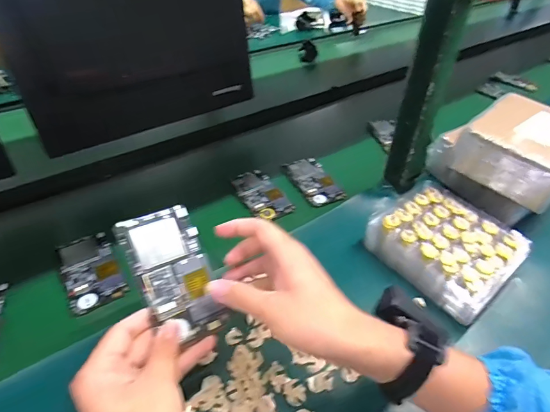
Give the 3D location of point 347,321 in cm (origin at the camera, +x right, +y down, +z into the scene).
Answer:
(6.1, 9.5, 31.2)

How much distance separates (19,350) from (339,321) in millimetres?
349

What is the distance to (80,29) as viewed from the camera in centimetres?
54.7

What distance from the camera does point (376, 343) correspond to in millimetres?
302

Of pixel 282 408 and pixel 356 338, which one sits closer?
pixel 356 338

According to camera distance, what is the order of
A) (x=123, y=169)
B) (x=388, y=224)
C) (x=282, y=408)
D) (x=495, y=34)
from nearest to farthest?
(x=282, y=408) < (x=388, y=224) < (x=123, y=169) < (x=495, y=34)

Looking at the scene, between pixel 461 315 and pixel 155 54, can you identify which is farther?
pixel 155 54

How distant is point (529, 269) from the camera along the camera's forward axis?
589 mm

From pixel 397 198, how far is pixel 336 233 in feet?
0.482

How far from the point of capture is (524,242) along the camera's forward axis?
19.58 inches

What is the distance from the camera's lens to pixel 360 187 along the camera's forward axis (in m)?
0.914

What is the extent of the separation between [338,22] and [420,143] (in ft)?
3.346

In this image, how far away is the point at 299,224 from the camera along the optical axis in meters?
0.531

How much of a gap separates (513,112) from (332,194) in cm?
30.4

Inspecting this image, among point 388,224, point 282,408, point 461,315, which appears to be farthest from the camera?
point 388,224

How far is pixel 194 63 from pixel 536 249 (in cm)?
66.2

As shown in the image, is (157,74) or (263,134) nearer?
(157,74)

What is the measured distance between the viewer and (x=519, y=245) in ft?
1.595

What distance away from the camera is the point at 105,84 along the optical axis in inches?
23.46

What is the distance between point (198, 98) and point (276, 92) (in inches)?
19.98

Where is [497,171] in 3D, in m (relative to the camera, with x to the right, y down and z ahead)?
(0.311, -0.048, 0.512)

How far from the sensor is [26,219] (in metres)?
0.789

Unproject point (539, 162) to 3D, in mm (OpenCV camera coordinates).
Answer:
(339, -55, 467)
